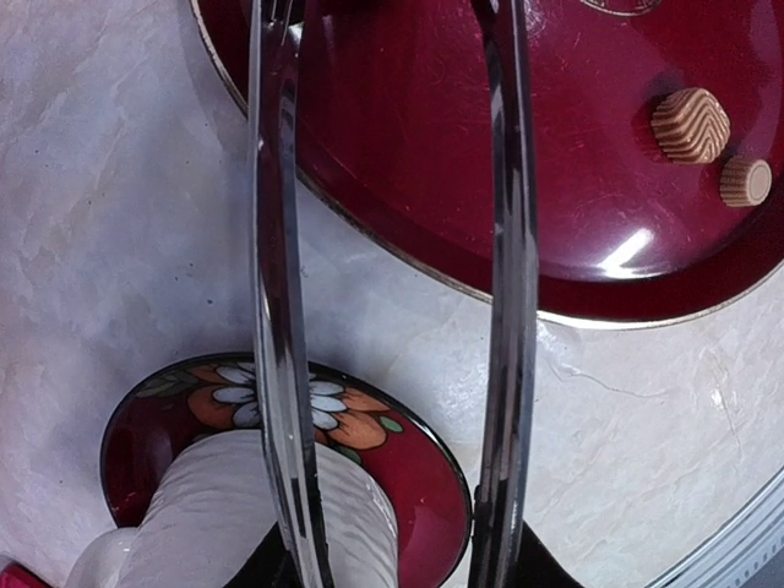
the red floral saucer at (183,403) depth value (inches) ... 5.7
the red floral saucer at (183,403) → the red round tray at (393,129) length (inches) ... 4.9
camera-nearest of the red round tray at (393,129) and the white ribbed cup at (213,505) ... white ribbed cup
